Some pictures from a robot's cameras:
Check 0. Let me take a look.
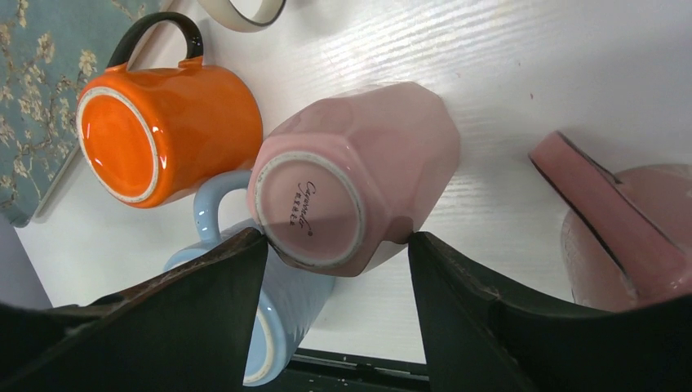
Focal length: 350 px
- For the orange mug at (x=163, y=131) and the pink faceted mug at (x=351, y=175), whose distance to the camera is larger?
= orange mug
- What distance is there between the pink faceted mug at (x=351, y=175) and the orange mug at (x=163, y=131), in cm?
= 13.4
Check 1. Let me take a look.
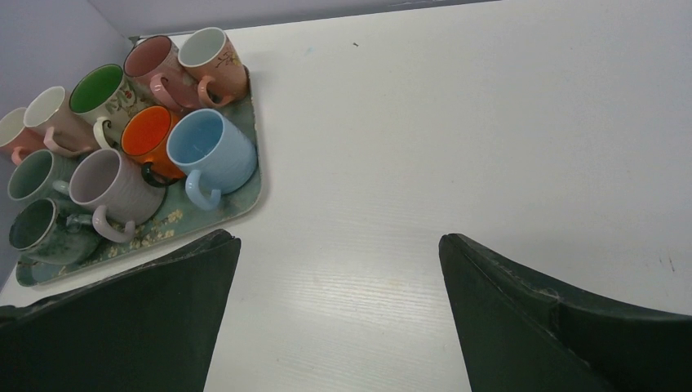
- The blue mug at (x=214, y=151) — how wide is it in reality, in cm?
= 9.4
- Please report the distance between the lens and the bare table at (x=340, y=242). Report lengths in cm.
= 45.0
